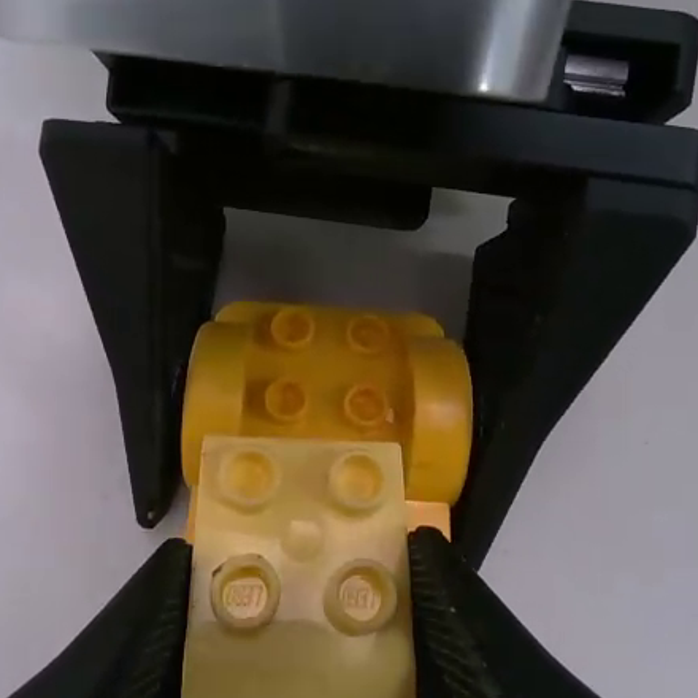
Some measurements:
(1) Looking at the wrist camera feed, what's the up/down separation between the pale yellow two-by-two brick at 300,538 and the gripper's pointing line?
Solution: Up by 0.006 m.
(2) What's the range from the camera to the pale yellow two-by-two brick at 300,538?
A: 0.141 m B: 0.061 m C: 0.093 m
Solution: C: 0.093 m
